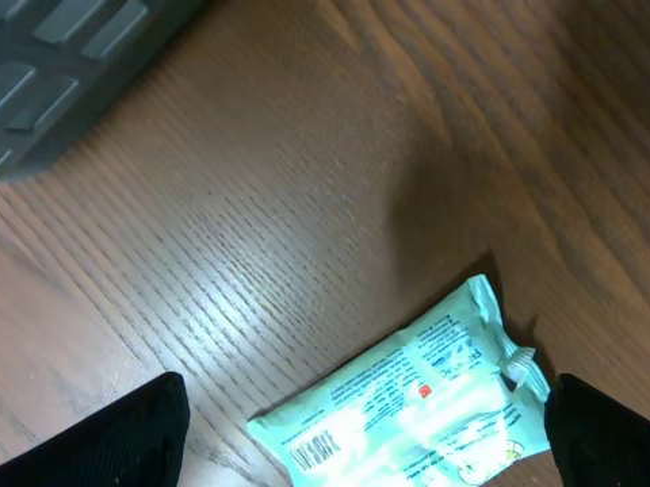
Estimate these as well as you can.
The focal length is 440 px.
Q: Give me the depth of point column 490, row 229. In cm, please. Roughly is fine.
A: 20 cm.
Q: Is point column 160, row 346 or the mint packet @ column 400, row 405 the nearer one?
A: The mint packet @ column 400, row 405.
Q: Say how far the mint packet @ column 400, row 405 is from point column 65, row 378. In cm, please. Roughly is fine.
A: 17 cm.
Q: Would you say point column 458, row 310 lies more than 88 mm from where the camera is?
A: Yes.
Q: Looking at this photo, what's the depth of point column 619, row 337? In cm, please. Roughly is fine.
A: 20 cm.
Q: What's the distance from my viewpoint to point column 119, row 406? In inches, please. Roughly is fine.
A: 3 in.
